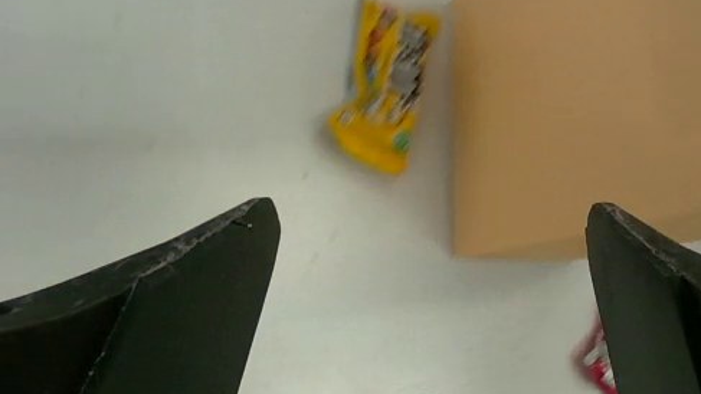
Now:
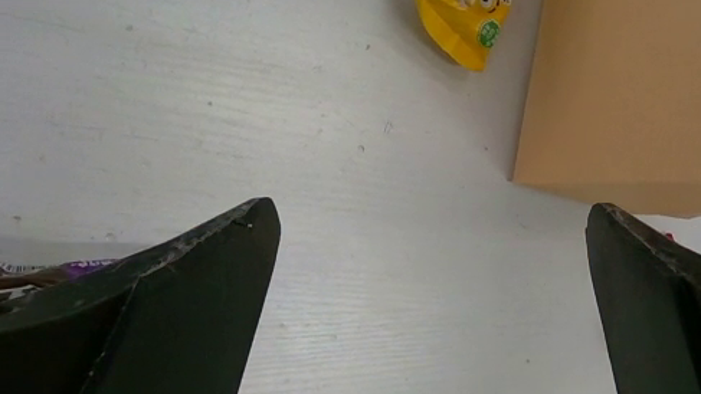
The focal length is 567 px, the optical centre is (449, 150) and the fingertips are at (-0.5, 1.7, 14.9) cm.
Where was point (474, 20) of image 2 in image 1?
[386, 135]
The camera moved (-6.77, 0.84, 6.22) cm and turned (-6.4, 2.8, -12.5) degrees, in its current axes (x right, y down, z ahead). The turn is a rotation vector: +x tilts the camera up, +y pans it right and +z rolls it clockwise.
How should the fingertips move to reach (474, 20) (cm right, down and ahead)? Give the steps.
Same point in image 1: (386, 135)
Lens distortion: small
Without the rotation = (386, 135) rotated by (6.4, -2.8, 12.5) degrees = (369, 55)
Disparity in x = 369 - 474 = -105 px
Pixels from centre = 369 - 449 = -80 px
Depth = (focal length * move right - pixels from centre * move ahead) / disparity = (567 * (-6.77) - (-80) * 6.22) / (-105) = (-3838.59 - (-497.6)) / (-105) = -3340.99 / (-105) = 31.8 cm
Right of the camera = (x - centre x) * depth / focal length = (474 - 449) * 31.8 / 567 = 1.4 cm
Down from the camera = (y - centre y) * depth / focal length = (20 - 150) * 31.8 / 567 = -7.3 cm
From the fingertips = (right, down, depth) - fingertips = (1.4, -7.3, 31.8) - (-0.5, 1.7, 14.9) = (1.9, -9.0, 16.9) cm
Would the fingertips close on that exact spot? no
